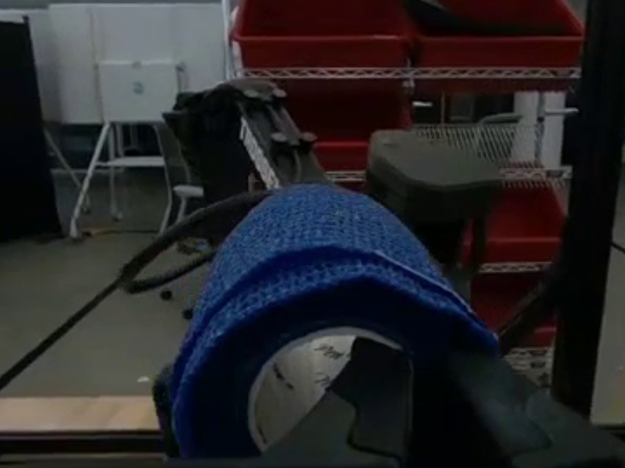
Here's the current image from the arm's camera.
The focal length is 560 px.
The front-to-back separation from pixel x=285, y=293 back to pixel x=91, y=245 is 4.69 metres.
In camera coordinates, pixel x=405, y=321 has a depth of 0.09 metres.
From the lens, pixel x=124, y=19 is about 4.91 metres away.
